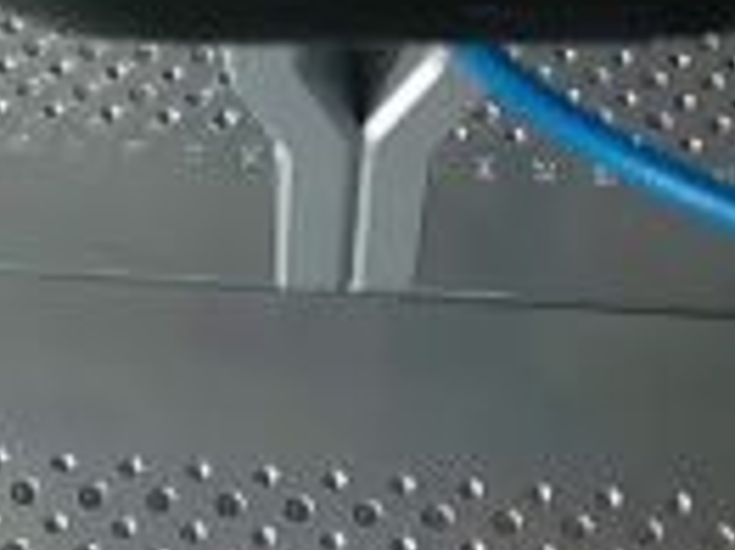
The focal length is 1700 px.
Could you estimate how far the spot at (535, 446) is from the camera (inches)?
Its depth is about 20.4 in.

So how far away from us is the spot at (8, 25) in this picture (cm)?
60.7 cm.

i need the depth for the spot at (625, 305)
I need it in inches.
Roughly 21.7 in from the viewpoint.

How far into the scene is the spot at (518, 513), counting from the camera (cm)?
Somewhere near 50.2 cm.

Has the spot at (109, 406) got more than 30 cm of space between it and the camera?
Yes

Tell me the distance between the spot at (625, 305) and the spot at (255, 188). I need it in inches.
About 5.0 in, straight-line.

